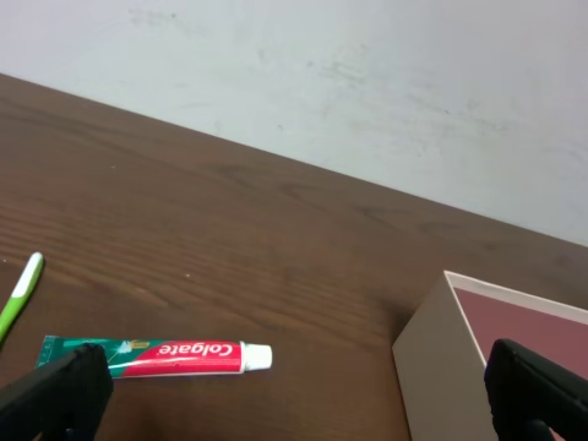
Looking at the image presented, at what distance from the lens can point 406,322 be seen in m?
0.381

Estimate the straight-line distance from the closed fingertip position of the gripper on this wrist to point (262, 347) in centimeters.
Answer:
19.3

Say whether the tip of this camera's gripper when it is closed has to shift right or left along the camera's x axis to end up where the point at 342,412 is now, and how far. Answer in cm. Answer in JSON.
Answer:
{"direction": "right", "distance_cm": 3.6}

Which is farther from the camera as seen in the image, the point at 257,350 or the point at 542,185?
the point at 542,185

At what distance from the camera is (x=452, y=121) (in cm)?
59.1

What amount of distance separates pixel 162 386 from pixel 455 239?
0.452 m

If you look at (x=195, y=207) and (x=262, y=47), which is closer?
(x=195, y=207)

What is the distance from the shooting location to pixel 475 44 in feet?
1.750

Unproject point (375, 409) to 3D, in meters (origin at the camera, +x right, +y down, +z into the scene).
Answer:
(0.060, 0.139, 0.290)

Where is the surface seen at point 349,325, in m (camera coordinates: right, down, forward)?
(0.050, 0.094, 0.356)

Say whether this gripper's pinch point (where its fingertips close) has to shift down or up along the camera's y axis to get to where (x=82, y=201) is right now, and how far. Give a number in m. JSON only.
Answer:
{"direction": "up", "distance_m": 0.052}

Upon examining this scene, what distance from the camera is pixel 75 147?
0.454 m

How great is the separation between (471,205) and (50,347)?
627 millimetres

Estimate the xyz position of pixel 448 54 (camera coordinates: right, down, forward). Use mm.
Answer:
(210, -225, 540)

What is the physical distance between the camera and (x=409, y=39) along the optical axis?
53.0cm

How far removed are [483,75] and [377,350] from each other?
1.393 feet

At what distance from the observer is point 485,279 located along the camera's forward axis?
0.502m

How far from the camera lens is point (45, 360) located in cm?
23.7

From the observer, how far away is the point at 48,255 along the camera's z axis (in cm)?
31.2

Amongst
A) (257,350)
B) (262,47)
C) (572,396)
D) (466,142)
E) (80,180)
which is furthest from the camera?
(466,142)

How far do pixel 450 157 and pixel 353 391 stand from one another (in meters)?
0.443

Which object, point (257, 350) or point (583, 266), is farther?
point (583, 266)

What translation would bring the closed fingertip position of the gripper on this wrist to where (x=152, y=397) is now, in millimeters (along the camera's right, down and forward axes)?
(-86, 76, 150)

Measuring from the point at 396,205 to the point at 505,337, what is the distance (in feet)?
0.973

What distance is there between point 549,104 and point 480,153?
11.1cm

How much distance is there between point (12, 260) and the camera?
29.6cm

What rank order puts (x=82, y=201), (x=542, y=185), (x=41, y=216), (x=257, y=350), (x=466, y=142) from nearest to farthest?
(x=257, y=350) → (x=41, y=216) → (x=82, y=201) → (x=466, y=142) → (x=542, y=185)
